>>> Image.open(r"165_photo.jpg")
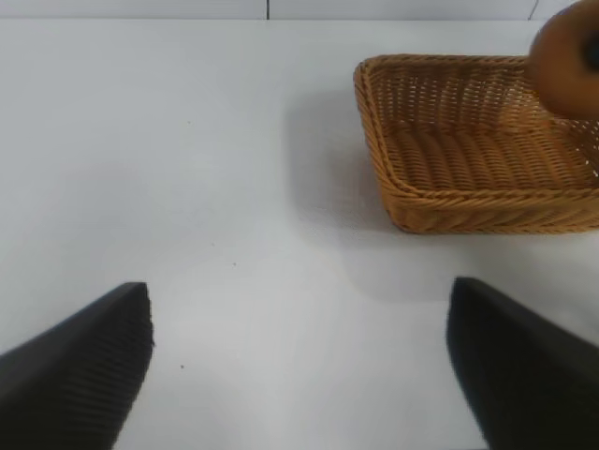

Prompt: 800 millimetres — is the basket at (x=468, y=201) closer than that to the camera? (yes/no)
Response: Yes.

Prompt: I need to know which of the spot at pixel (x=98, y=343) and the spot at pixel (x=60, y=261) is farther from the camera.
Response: The spot at pixel (x=60, y=261).

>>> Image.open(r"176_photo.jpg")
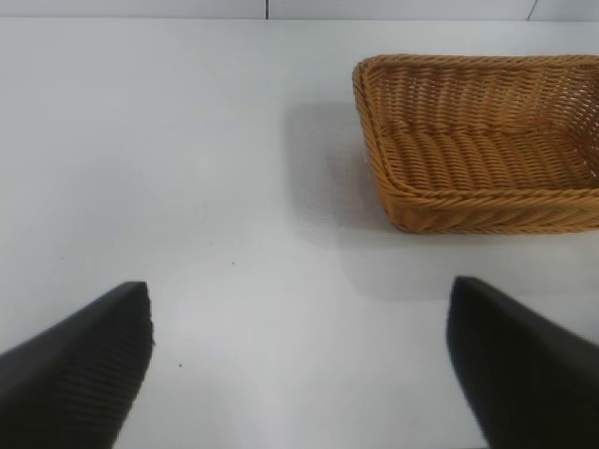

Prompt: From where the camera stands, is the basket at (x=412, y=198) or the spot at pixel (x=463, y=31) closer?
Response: The basket at (x=412, y=198).

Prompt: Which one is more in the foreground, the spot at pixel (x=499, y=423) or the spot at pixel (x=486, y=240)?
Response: The spot at pixel (x=499, y=423).

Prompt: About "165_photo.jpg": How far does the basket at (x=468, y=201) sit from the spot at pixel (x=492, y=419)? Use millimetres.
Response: 280 millimetres.

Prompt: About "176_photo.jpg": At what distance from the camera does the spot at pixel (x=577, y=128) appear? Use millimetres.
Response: 522 millimetres.

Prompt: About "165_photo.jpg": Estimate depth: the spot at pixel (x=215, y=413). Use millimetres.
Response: 344 millimetres.

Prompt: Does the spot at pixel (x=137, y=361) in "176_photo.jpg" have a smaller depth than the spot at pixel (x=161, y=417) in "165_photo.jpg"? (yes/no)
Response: Yes.

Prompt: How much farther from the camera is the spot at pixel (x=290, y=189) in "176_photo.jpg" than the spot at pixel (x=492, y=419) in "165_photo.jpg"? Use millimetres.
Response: 377 millimetres.

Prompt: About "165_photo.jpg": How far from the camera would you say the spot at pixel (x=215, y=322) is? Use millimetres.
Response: 387 millimetres.

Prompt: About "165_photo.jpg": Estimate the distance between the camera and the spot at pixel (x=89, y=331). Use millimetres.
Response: 92 millimetres.

